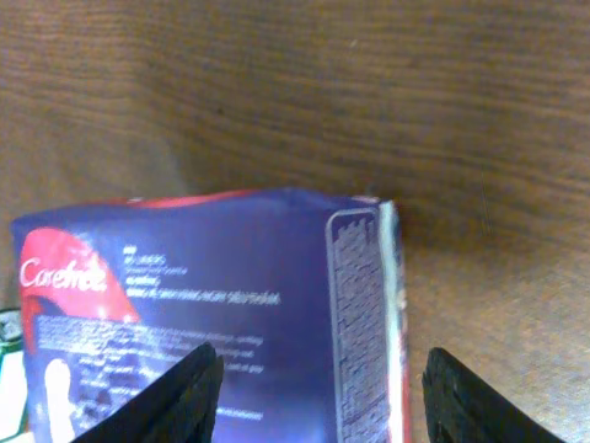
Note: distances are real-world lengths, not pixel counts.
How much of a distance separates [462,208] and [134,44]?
0.563ft

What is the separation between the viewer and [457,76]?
119 millimetres

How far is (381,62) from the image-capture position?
0.433 ft

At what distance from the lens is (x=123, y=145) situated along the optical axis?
20.8 centimetres

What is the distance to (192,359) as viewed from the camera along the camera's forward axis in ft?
0.275

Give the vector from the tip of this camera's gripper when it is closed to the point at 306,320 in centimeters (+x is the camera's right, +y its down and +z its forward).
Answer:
(-0.3, -1.0, 0.6)

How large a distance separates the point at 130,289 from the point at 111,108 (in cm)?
12.5

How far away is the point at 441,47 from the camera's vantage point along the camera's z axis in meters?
0.121

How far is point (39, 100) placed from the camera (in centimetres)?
24.7

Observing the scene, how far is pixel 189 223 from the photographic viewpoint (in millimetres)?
114

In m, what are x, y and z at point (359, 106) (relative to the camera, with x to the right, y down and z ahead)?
(0.023, -0.040, 0.137)

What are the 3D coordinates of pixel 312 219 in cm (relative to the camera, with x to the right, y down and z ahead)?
(0.5, 0.0, 10.0)

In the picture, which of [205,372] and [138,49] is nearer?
[205,372]

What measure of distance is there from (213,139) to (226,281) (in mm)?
85

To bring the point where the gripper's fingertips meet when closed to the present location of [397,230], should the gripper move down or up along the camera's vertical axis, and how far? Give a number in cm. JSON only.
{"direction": "up", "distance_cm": 3.1}

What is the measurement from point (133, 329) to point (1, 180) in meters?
0.223

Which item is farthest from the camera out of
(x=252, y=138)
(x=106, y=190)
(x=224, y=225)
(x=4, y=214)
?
(x=4, y=214)

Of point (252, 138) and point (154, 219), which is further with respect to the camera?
point (252, 138)

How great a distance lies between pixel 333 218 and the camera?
0.329ft

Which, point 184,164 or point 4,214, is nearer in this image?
point 184,164

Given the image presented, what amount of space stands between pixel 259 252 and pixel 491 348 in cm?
7.8

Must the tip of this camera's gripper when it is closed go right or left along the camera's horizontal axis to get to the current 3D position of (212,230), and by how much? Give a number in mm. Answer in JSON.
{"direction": "left", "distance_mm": 28}

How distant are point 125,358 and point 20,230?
6.3cm

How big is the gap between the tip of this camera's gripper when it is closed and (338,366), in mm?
8

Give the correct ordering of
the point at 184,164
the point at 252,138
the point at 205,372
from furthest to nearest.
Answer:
the point at 184,164 → the point at 252,138 → the point at 205,372

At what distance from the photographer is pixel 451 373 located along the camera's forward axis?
76 millimetres

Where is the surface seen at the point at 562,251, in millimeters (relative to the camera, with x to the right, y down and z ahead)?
(75, 9, 107)
